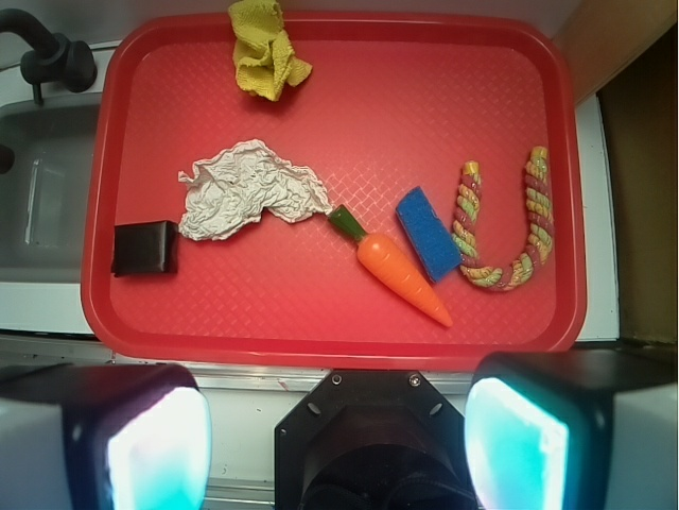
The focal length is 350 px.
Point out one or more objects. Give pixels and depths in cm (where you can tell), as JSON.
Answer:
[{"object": "small black block", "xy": [144, 248], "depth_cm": 28.9}, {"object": "red tray", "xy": [319, 330], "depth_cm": 29.1}, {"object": "white crumpled wad", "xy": [245, 191], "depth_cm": 29.2}, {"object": "yellow cloth", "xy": [266, 51], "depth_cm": 28.1}, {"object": "blue sponge", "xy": [427, 233], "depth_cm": 28.4}, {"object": "twisted rope toy", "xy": [539, 218]}]

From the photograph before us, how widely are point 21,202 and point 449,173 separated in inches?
16.40

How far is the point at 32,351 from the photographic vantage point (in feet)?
1.025

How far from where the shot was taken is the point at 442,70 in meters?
0.313

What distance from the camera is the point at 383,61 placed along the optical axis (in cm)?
31.5

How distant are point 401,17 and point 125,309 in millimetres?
357

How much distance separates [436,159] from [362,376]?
0.194 m

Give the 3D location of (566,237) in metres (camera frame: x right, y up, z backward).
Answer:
(0.203, 0.019, -0.281)

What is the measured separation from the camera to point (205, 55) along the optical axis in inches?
12.63

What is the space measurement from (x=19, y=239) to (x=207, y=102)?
23.3 cm

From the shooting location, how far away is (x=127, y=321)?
0.295 meters

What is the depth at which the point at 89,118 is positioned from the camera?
1.102 feet

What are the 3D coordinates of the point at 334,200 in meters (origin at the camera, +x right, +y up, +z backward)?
(0.010, 0.052, -0.302)

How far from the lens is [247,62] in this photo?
0.283 meters

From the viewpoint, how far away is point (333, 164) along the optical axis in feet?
1.004
